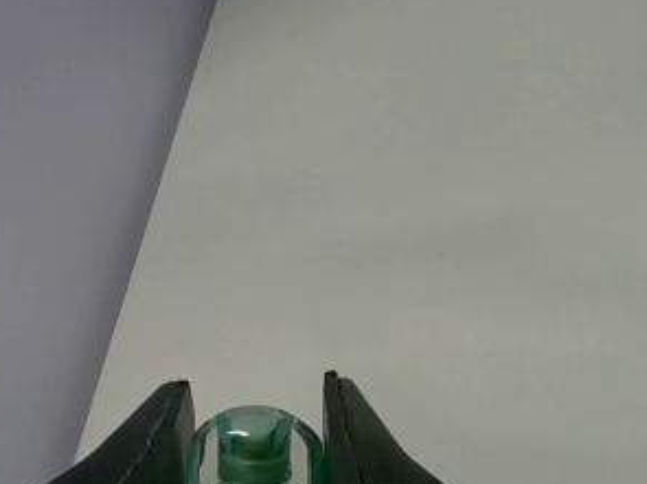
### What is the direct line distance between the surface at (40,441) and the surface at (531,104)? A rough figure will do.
approximately 45 cm

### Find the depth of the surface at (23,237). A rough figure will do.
approximately 64 cm

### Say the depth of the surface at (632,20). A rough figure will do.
approximately 37 cm

